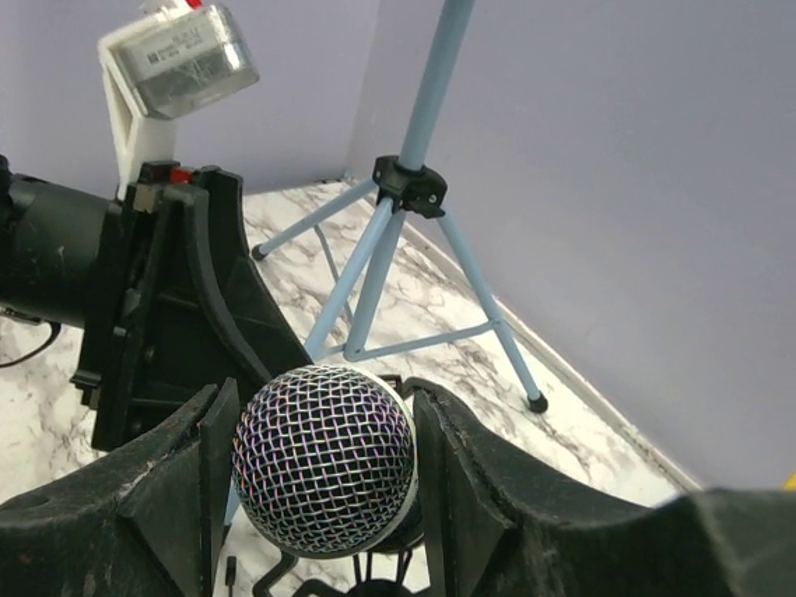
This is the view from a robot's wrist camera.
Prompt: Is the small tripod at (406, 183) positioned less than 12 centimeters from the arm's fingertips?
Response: no

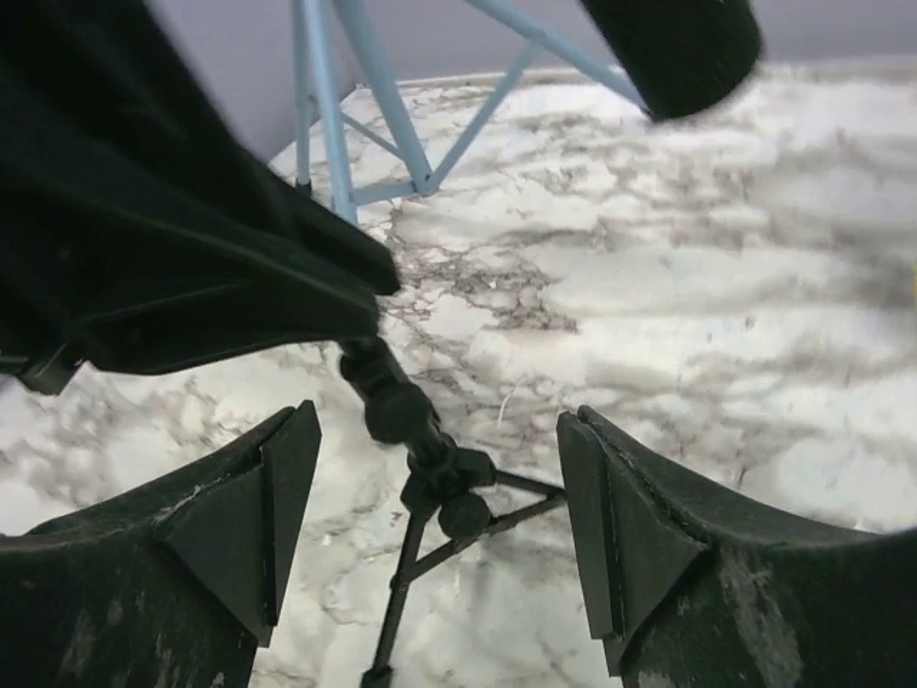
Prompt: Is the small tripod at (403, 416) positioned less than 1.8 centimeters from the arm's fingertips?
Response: no

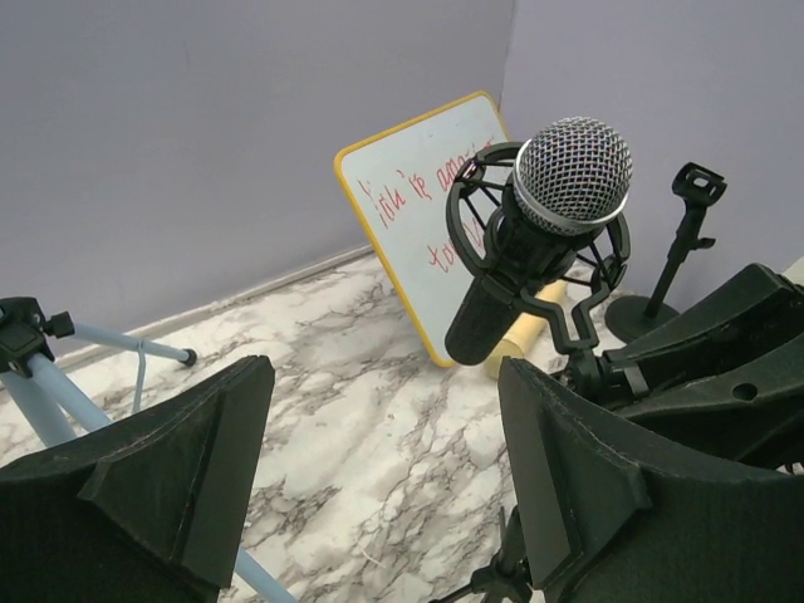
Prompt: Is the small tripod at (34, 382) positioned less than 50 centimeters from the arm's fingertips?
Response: yes

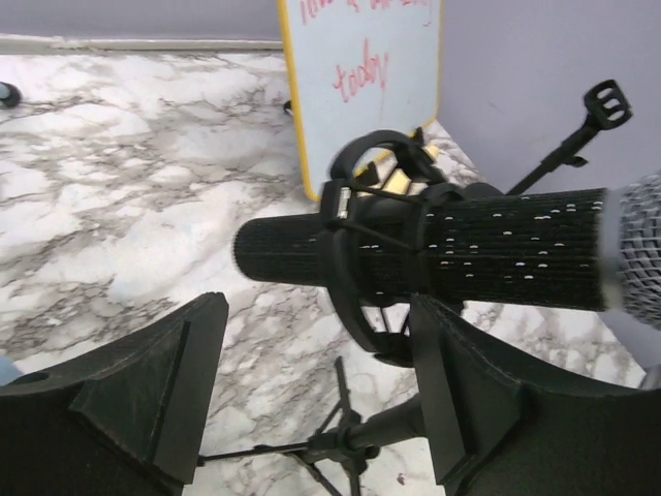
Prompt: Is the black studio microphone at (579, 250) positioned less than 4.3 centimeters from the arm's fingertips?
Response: no

